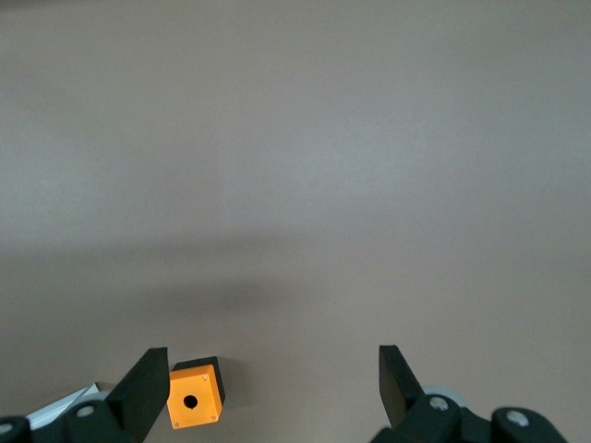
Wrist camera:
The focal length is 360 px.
Along the camera's viewing axis, pixel <428, 346> is 0.604 meters out.
Along the camera's viewing axis, pixel <564, 307> is 0.599 meters out.
Along the camera's viewing axis, pixel <94, 324> is 0.595 meters out.
